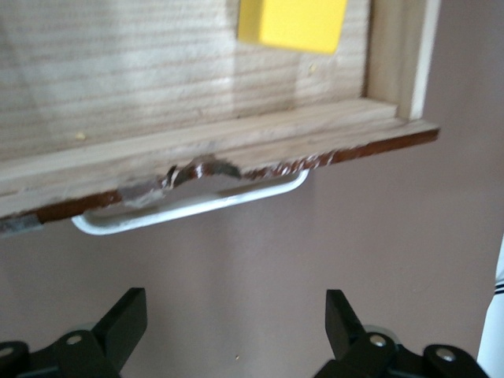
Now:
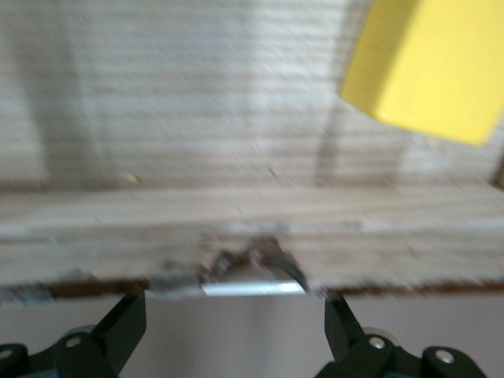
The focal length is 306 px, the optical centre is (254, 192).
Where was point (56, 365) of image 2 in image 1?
on the gripper
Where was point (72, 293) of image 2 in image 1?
[55, 215]
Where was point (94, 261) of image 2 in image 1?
[67, 191]
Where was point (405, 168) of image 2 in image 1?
[299, 93]
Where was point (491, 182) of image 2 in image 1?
[362, 94]
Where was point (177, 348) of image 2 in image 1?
[150, 319]
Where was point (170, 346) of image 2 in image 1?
hidden
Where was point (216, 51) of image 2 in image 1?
[133, 14]
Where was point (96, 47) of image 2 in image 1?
[25, 19]
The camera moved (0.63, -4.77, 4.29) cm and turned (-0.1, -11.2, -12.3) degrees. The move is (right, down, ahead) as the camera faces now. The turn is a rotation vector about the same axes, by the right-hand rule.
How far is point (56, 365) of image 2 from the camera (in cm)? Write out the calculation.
Match in image 1: it moves with the camera, so can't triangulate
Estimated depth ≈ 9.4 cm
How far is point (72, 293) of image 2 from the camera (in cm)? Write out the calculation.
Match in image 1: (55, 215)
Lens distortion: small
With the camera's turn undone = (55, 215) rotated by (0.1, 11.2, 12.3) degrees = (131, 180)
Disparity in y = 180 − 293 = -113 px
Pixels from centre = 180 − 192 = -12 px
Depth = (focal length × move down − pixels from centre × move ahead) ÷ disparity = (306 × (-4.77) − (-12) × 4.29) ÷ (-113) = (-1459.62 − (-51.48)) ÷ (-113) = -1408.14 ÷ (-113) = 12.5 cm
